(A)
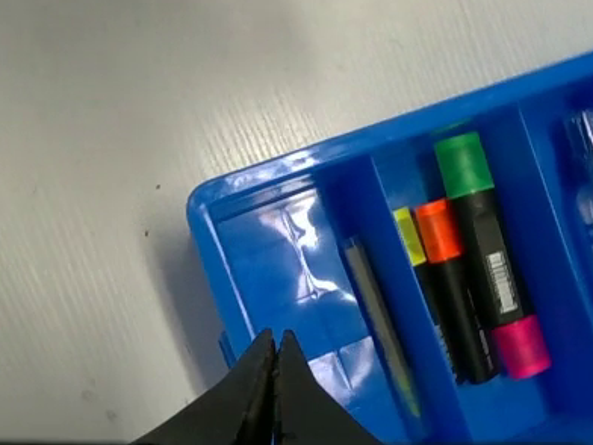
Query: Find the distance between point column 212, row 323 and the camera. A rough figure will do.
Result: Around 13 in
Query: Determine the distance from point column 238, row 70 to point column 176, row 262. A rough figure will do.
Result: Around 4 in
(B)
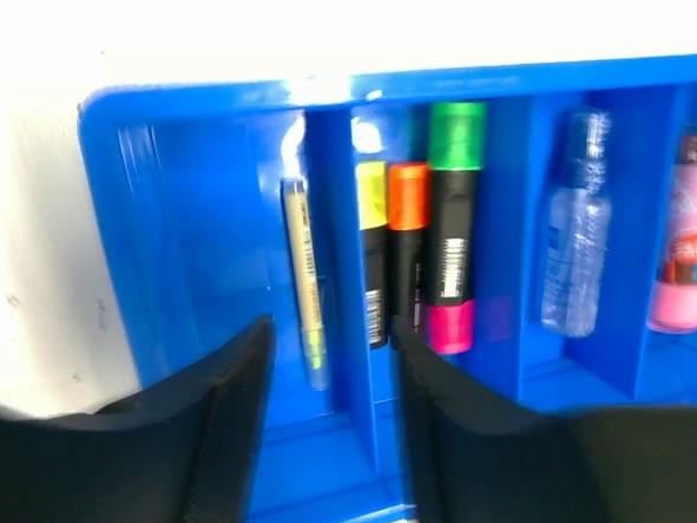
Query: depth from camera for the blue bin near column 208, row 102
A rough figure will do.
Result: Around 6 in
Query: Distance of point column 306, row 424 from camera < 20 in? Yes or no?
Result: Yes
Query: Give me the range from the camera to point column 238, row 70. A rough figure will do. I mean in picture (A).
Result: Around 13 in
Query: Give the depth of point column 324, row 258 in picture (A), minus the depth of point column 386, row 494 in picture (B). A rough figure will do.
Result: 4 in
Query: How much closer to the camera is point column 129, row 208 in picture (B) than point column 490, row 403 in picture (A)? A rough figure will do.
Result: 7 in
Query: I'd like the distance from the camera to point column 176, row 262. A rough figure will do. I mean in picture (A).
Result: Around 13 in
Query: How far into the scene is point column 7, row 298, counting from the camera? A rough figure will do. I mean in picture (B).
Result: Around 9 in
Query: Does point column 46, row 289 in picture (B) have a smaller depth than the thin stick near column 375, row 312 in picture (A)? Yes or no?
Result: Yes
